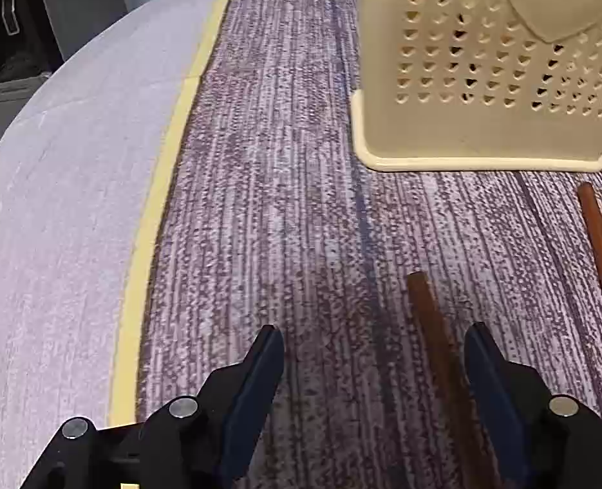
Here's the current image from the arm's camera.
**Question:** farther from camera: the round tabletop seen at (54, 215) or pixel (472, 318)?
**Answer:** the round tabletop seen at (54, 215)

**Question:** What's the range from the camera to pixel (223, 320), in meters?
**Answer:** approx. 0.137 m

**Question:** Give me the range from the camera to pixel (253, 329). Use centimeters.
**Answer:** approx. 13.5 cm

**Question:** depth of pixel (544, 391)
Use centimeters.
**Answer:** approx. 7.4 cm

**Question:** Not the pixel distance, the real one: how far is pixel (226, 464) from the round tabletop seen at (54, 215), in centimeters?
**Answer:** approx. 16.3 cm

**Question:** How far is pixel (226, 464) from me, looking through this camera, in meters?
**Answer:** approx. 0.071 m

